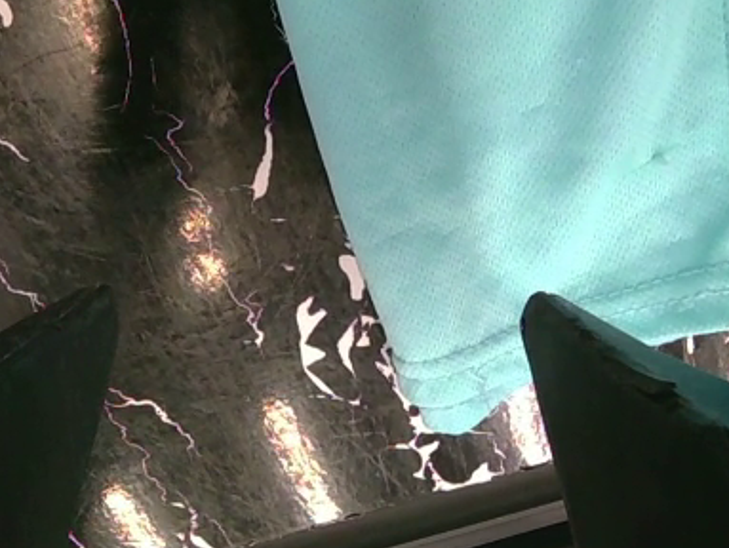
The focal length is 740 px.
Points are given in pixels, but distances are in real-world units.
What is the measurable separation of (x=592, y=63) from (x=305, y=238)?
8.0cm

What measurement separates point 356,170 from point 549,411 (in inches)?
2.66

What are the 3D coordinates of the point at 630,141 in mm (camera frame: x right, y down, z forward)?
(62, -31, 174)

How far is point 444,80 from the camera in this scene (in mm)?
164

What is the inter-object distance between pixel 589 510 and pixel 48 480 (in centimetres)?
8.5

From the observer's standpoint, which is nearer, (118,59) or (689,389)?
(689,389)

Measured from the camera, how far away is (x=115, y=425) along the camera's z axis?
0.702ft

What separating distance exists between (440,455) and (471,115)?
0.113 m

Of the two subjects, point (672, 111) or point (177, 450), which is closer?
point (672, 111)

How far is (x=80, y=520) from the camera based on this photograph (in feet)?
0.760

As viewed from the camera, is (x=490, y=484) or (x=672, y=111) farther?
(x=490, y=484)

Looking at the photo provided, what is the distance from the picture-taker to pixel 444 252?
18.3cm

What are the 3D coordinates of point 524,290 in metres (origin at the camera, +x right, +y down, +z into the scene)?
(0.041, 0.004, 0.193)

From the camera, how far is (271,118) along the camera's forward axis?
172 mm

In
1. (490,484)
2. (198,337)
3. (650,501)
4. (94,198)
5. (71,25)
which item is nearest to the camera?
(650,501)

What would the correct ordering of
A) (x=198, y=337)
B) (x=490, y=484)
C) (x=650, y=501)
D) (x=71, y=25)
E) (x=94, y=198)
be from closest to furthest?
1. (x=650, y=501)
2. (x=71, y=25)
3. (x=94, y=198)
4. (x=198, y=337)
5. (x=490, y=484)

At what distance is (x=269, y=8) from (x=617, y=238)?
0.102 meters

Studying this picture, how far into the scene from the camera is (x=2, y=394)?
9.8cm

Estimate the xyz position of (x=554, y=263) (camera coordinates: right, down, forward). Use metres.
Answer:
(0.048, -0.003, 0.190)

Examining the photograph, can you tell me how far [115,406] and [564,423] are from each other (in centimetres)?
13.2

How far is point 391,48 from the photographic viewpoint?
0.518 feet

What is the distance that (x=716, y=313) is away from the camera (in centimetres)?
19.1

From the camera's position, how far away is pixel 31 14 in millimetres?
153
